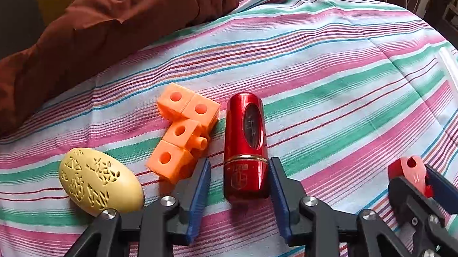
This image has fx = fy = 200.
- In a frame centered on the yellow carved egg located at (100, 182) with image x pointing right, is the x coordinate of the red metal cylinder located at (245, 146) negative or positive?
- Positive.
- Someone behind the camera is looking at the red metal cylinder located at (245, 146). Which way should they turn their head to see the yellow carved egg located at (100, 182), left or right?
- Left.
